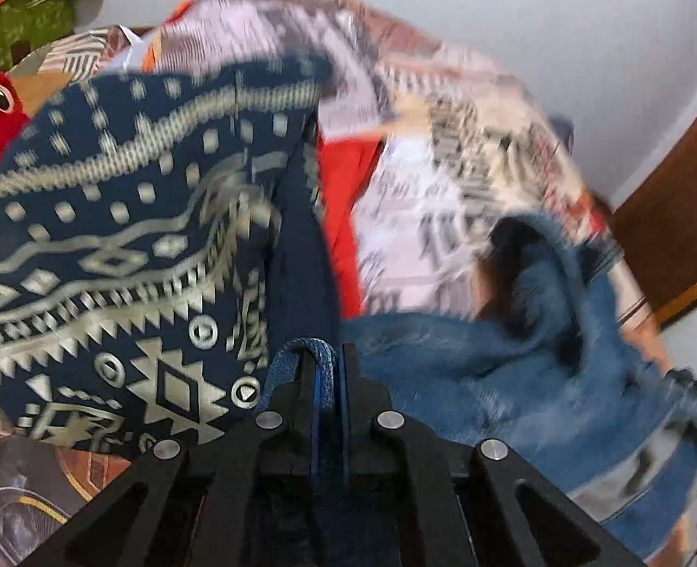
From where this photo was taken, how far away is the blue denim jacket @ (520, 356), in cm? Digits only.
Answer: 17.2
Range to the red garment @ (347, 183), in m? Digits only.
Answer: 0.219
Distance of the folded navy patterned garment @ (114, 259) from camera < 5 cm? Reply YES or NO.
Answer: NO
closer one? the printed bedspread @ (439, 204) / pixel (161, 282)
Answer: pixel (161, 282)
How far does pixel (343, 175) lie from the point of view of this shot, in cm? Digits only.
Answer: 22.1
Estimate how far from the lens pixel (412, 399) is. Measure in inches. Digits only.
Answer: 5.3
